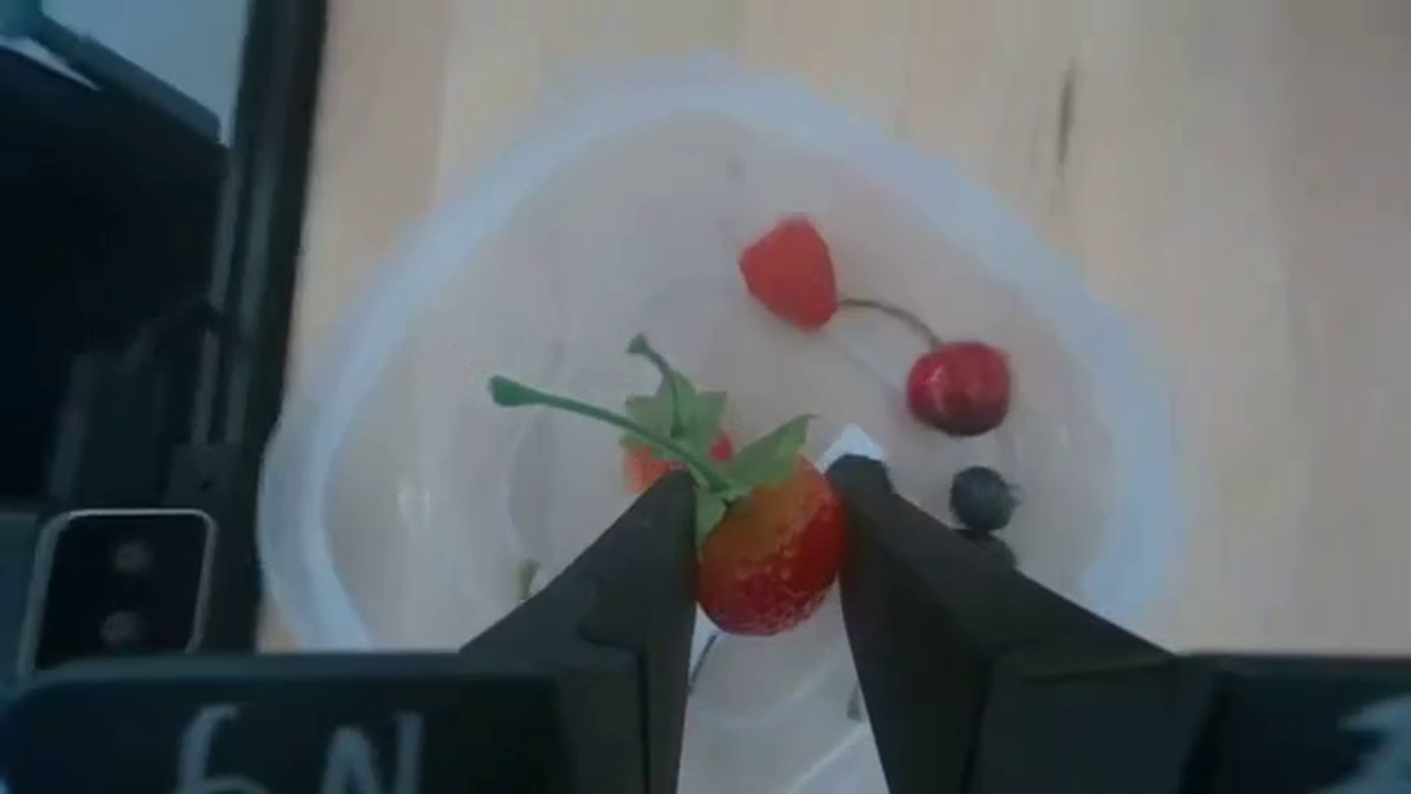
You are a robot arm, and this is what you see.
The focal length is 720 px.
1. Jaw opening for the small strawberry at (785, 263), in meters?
0.026m.
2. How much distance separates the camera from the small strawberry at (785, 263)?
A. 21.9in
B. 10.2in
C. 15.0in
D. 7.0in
D
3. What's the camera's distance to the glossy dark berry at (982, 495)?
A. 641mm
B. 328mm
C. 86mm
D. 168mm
D
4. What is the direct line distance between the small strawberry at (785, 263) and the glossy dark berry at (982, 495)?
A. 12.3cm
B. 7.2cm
B
